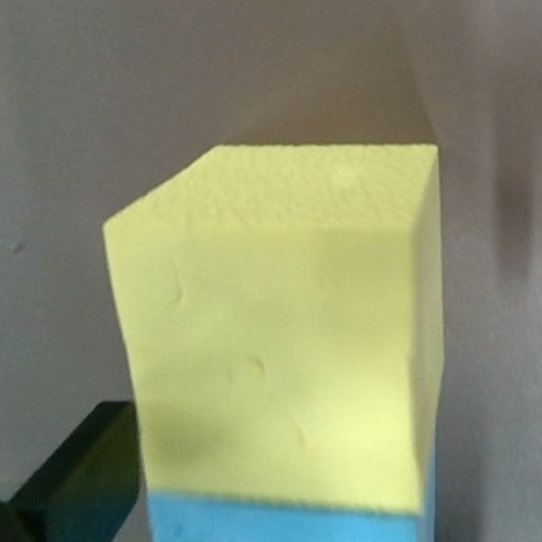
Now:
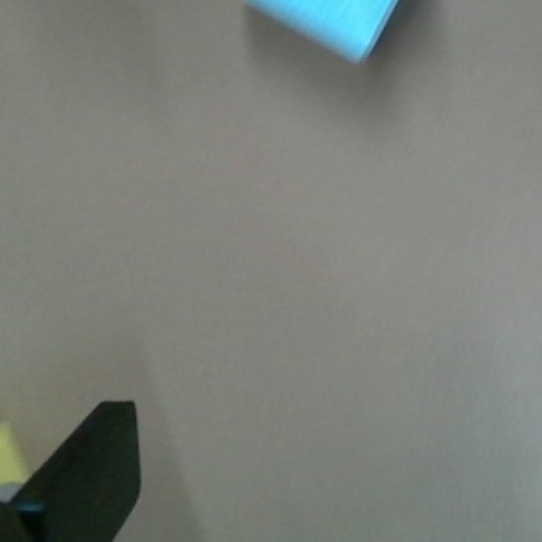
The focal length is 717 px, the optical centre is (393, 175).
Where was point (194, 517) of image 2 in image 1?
out of view
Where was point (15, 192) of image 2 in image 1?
out of view
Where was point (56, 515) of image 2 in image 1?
on the gripper
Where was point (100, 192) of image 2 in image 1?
out of view
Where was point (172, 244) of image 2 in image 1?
out of view
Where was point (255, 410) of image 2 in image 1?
out of view
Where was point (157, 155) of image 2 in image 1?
out of view
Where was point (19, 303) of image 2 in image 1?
out of view
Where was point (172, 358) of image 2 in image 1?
out of view
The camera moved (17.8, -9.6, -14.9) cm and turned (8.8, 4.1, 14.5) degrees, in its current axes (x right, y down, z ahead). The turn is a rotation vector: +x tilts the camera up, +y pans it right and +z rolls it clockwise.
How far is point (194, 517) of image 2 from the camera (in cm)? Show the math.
Same point in image 1: out of view, so can't triangulate
Estimated depth ≈ 33.8 cm
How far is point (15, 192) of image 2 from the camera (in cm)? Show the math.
Same point in image 1: out of view, so can't triangulate
Estimated depth ≈ 31.3 cm
